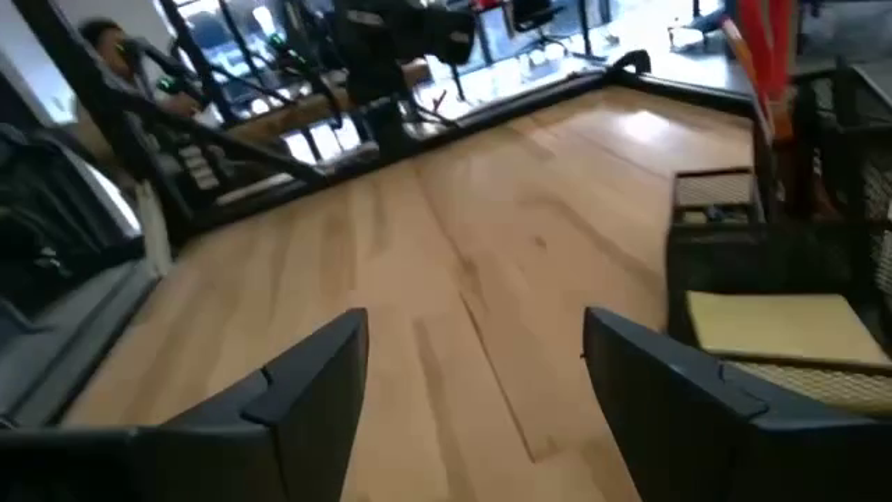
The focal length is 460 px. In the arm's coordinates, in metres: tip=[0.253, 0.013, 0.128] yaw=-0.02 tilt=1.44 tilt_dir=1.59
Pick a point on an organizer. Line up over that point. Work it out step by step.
Organizer: pixel (781, 251)
Where the gripper would land: below the picture
Gap right in the picture ≈ 0.153 m
Gap up in the picture ≈ 0.135 m
Picture right, in the arm's axes = (cos(yaw), sin(yaw)) = (cos(-0.02), sin(-0.02)) = (1.000, -0.020)
Picture up, in the arm's axes = (-sin(yaw), cos(yaw)) = (0.020, 1.000)
Move = gap right * picture right + gap up * picture up = 0.153 * (1.000, -0.020) + 0.135 * (0.020, 1.000) = (0.156, 0.132) m
New position = tip + move = (0.253, 0.013) + (0.156, 0.132) = (0.409, 0.145) m
Length of the move = sqrt(0.156^2 + 0.132^2) = 0.204 m
Lined up already (within 0.02 m)? 0.204 >= 0.02, so no
